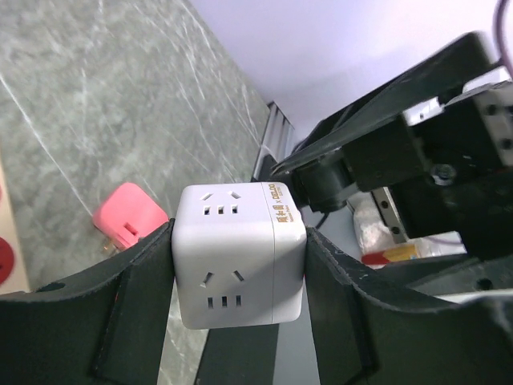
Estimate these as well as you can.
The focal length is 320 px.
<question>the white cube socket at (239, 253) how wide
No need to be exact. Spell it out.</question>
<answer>Five centimetres</answer>
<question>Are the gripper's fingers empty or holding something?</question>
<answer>Holding something</answer>
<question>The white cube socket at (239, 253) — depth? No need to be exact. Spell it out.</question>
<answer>Thirteen centimetres</answer>
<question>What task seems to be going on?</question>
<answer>Picking up or moving a power socket cube</answer>
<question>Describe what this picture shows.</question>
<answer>A black gripper holds a white cube-shaped power socket above a grey marbled surface, with a small pinkish-red object nearby and dark mechanical parts on the right.</answer>
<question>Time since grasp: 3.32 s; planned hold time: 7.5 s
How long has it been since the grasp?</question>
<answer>It has been 3.32 s since the grasp.</answer>
